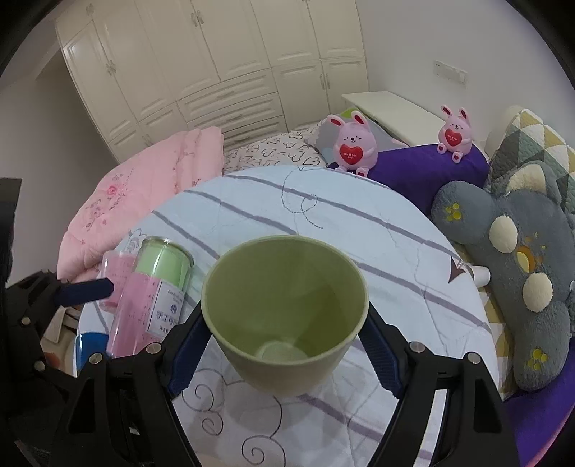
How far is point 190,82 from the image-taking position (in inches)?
48.61

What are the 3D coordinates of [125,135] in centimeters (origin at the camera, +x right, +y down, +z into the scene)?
(-139.2, -97.9, 139.2)

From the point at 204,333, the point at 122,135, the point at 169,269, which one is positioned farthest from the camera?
the point at 122,135

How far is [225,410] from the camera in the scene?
0.15 m

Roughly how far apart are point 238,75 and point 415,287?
1785 millimetres

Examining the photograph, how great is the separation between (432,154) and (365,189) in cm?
43.7

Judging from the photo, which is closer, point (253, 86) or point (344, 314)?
point (344, 314)

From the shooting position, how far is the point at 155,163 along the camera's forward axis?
3.104ft

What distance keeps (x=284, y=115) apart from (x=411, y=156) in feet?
4.66

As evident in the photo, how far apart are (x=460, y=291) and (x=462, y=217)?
44.0cm

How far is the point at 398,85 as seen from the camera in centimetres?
105.5

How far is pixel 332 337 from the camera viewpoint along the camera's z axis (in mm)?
127

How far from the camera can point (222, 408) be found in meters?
0.15

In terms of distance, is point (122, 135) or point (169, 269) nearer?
point (169, 269)

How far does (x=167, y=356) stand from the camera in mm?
67

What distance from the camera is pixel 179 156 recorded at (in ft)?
3.19

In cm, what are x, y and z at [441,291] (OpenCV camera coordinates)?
(14.4, 4.1, 16.3)

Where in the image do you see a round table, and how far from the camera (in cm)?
(395,230), 21.5 cm
